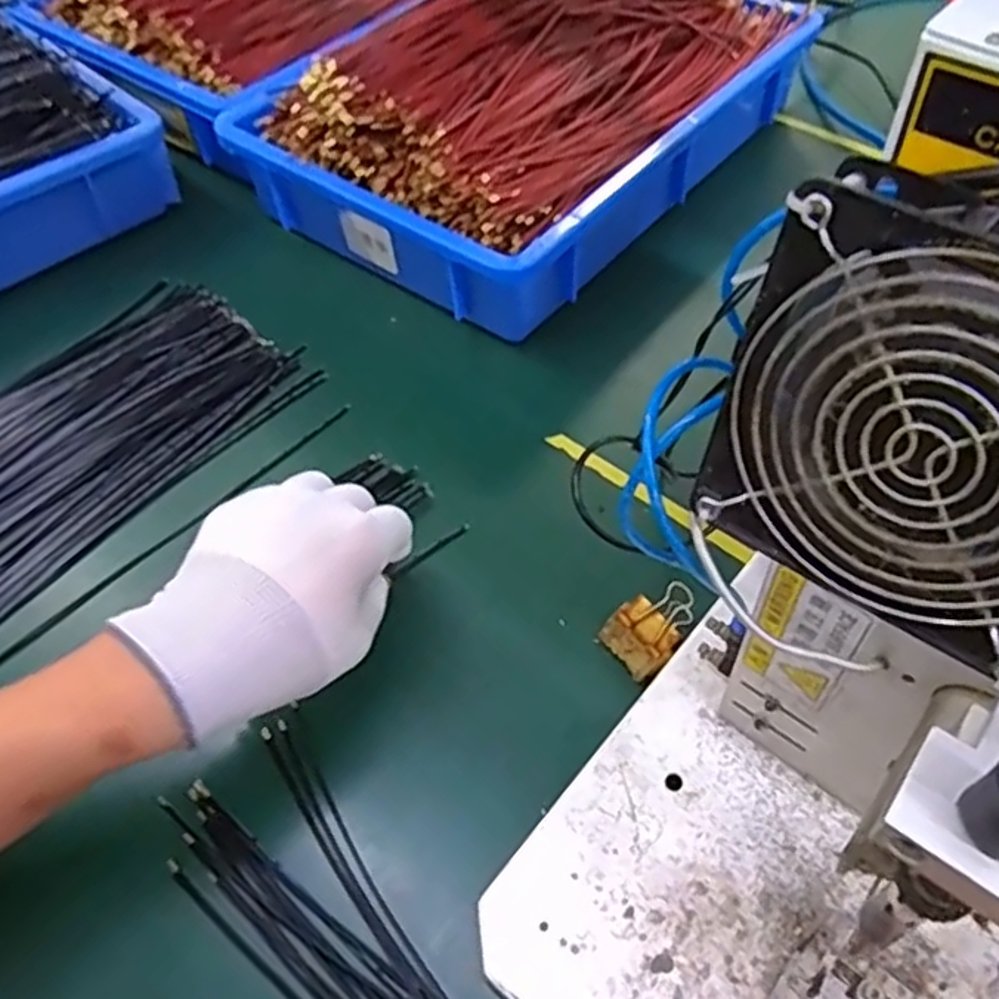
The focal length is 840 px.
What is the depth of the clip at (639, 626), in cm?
43.7
